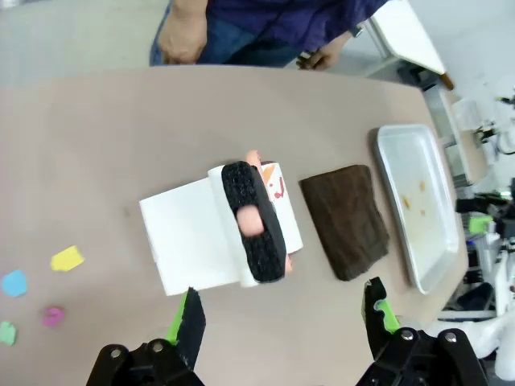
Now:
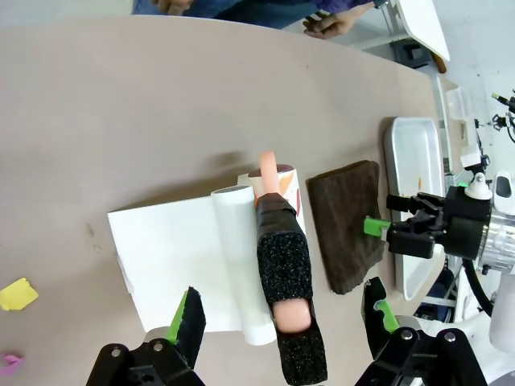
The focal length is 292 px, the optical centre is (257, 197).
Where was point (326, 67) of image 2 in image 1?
[307, 91]
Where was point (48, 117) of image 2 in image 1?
[96, 135]
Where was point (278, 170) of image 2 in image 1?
[262, 163]
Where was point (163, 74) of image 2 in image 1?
[176, 105]
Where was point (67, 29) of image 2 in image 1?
[105, 76]
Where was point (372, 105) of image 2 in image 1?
[357, 118]
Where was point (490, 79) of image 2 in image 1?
[496, 86]
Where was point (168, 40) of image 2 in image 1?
[177, 81]
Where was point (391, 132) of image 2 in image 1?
[377, 139]
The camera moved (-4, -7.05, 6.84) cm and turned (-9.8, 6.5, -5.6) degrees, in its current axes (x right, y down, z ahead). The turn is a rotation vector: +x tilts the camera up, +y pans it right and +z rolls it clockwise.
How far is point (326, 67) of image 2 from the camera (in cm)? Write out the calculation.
Same point in image 1: (307, 91)
Lens distortion: too large to triangulate
Depth ≈ 36.4 cm
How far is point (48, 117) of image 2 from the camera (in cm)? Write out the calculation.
Same point in image 1: (96, 135)
Lens distortion: too large to triangulate
Depth ≈ 17.2 cm
